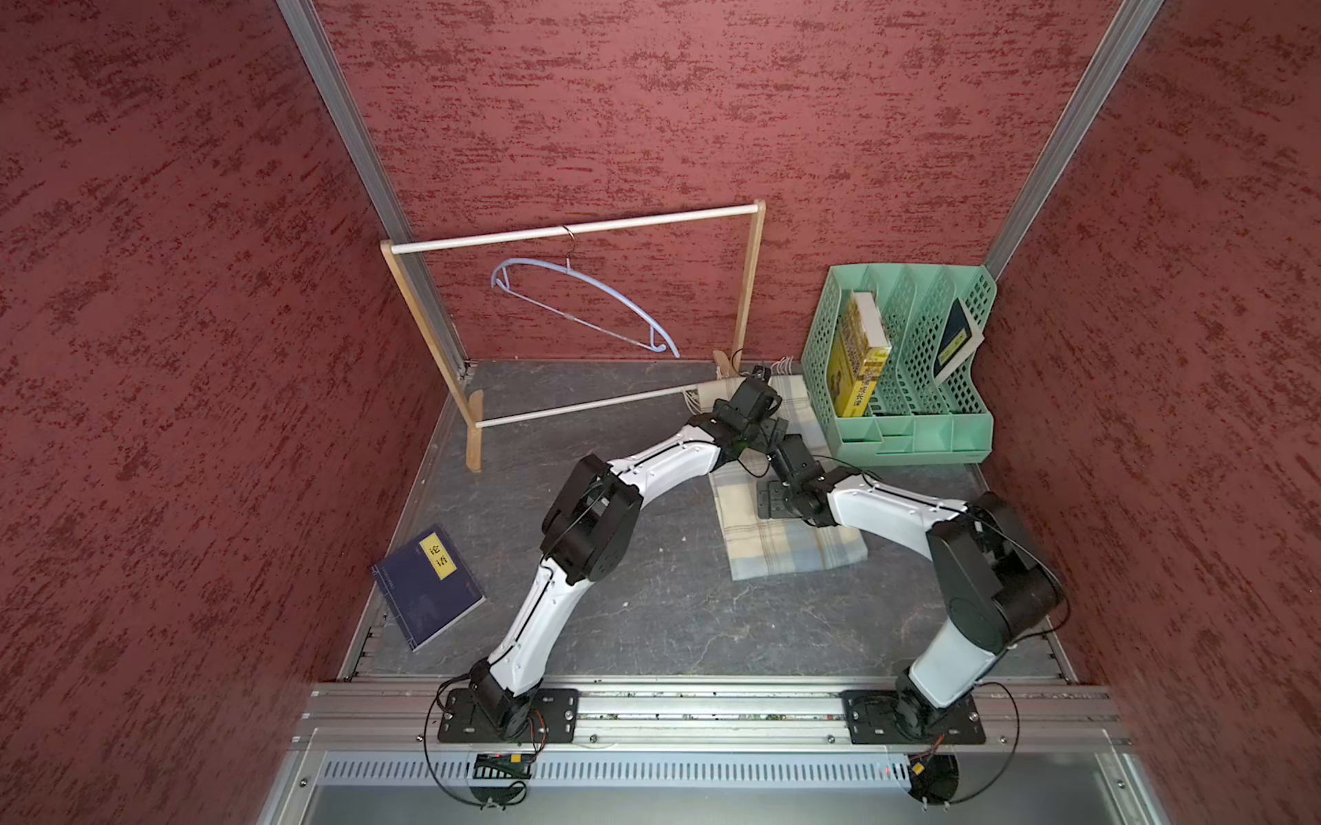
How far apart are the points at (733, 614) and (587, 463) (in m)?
0.44
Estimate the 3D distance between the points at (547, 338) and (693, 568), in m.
0.66
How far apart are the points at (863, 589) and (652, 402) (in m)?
0.58
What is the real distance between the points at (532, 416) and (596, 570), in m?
0.61
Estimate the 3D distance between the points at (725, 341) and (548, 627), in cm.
80.2
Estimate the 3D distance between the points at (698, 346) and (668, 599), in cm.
61.4
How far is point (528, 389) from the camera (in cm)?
118.5
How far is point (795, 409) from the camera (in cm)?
113.2
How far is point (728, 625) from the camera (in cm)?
84.4
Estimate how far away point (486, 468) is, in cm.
103.1
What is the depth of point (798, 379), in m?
1.15
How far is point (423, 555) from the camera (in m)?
0.91
